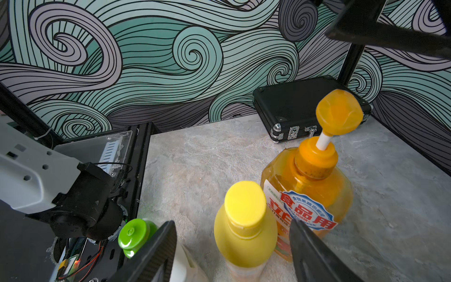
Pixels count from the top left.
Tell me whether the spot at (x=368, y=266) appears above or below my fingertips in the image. Below
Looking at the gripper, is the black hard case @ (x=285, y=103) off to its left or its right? Right
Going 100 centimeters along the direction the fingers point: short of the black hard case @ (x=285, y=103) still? No
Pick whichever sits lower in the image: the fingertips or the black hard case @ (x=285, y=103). The fingertips
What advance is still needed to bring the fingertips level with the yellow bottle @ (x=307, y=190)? 5.2 centimeters
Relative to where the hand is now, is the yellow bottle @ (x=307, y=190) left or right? Right
